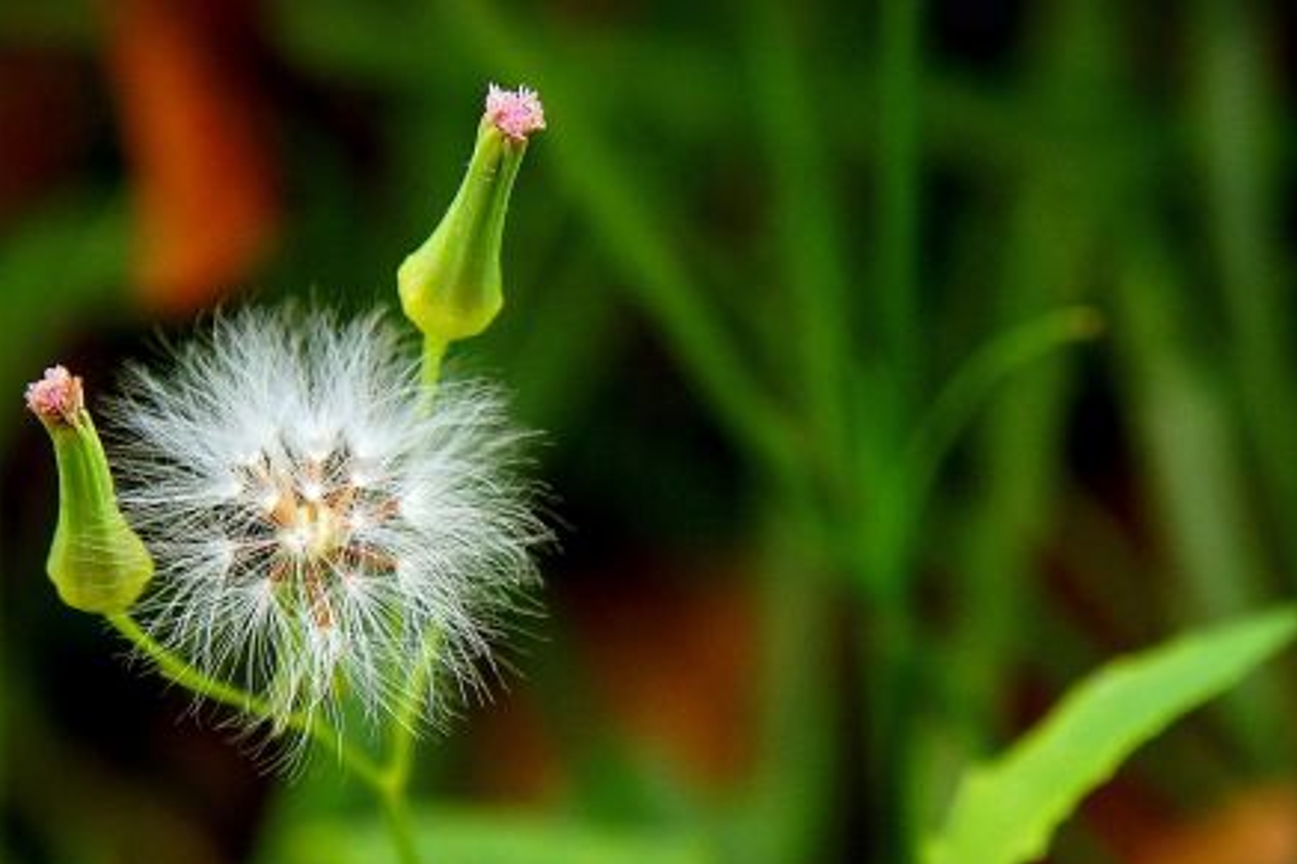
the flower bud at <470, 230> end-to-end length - 0.5 inches
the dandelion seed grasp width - 0.8 inches
